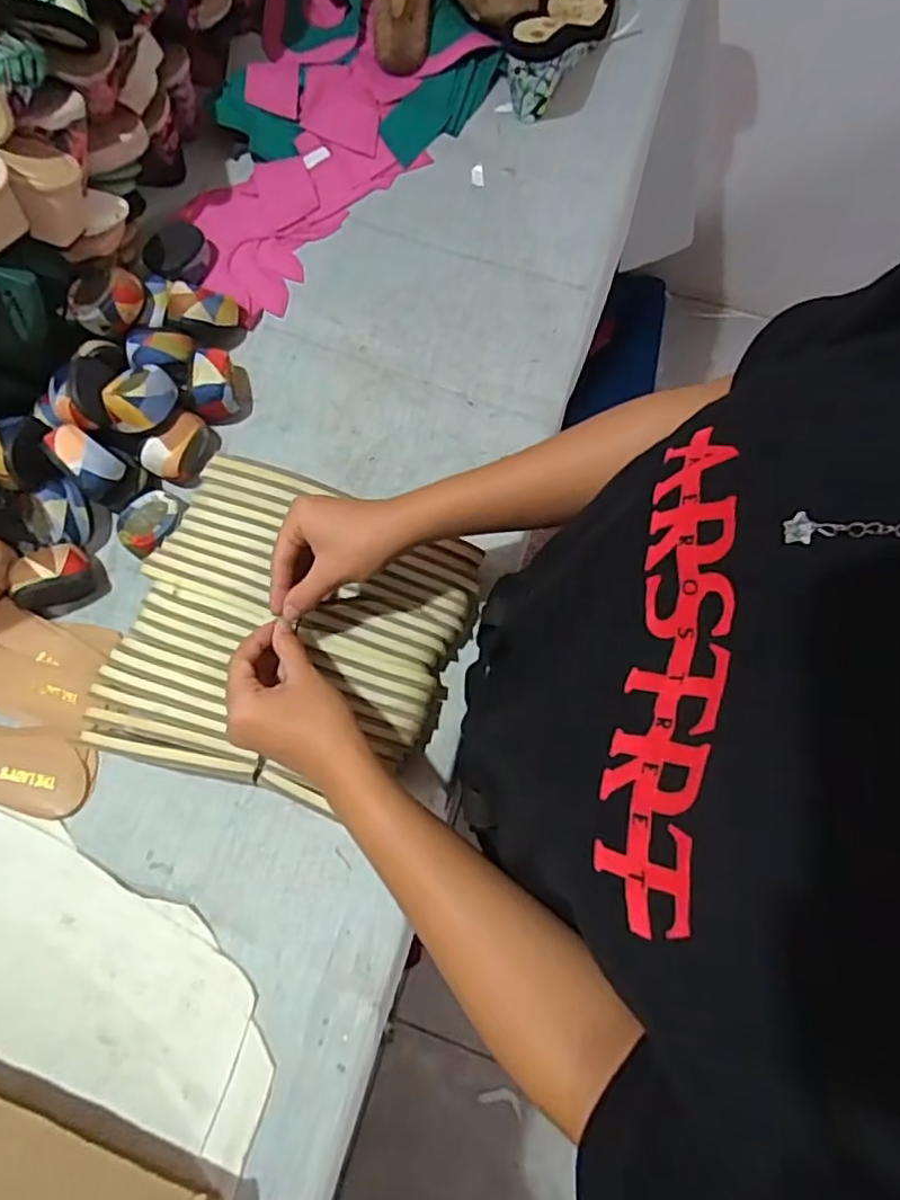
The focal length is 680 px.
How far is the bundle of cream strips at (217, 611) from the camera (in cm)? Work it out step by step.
Edge pixels: (142, 572), (444, 692)
Actual size ~ 25.4 cm
Apparent size = sqrt((444 - 142)**2 + (692 - 572)**2) = 325 px
Depth = focal length * actual size / apparent size = 680 * 25.4 / 325 = 53.1 cm
